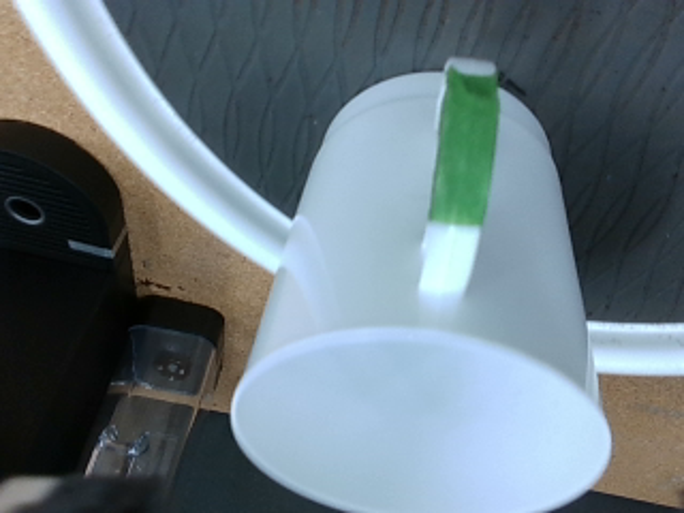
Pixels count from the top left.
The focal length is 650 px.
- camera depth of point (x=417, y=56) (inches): 6.3
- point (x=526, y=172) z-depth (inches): 5.6
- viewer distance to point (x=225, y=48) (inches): 6.5
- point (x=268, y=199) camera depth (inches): 7.9
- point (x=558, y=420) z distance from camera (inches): 5.5
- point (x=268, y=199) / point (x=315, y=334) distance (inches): 3.9
